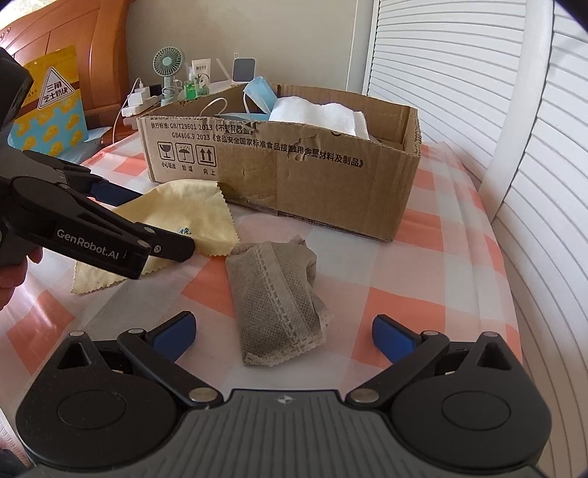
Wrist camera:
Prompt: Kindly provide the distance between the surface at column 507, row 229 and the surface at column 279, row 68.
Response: 92.6 cm

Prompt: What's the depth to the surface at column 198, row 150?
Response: 21.7 cm

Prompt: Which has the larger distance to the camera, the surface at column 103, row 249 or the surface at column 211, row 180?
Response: the surface at column 211, row 180

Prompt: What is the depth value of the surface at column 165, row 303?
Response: 16.3 cm

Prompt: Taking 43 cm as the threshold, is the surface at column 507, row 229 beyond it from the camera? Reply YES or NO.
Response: NO

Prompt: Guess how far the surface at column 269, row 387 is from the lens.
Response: 12.7 cm

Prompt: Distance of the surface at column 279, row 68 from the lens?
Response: 84.9 cm

